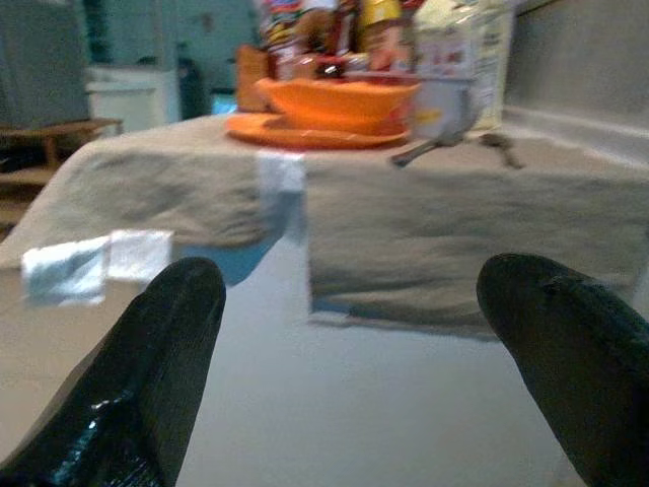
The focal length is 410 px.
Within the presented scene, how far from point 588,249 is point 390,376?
255mm

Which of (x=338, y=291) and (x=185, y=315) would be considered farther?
(x=338, y=291)

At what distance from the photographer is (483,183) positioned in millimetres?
383

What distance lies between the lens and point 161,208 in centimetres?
42.2

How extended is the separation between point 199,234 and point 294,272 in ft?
0.36

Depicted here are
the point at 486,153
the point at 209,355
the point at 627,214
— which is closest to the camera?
the point at 209,355

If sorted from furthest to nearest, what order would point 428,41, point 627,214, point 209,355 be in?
point 428,41 → point 627,214 → point 209,355

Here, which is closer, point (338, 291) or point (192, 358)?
point (192, 358)

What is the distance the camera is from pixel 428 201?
394mm

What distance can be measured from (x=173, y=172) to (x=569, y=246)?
0.39 metres

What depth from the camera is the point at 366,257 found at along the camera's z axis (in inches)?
16.43

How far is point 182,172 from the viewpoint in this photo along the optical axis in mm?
405

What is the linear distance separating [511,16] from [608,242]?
1.397ft

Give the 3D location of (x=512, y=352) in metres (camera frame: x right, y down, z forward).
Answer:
(0.042, 0.025, 0.092)

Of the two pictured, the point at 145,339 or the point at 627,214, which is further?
the point at 627,214

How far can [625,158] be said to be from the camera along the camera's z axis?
42.9 cm

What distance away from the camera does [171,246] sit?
1.425 feet

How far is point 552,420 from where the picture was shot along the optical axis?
79 millimetres

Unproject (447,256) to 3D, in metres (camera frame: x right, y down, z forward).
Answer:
(0.124, 0.016, 0.414)

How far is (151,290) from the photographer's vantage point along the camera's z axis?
3.09 inches

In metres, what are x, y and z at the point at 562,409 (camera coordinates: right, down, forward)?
(0.044, 0.031, 0.076)

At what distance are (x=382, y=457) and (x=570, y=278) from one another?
552 millimetres
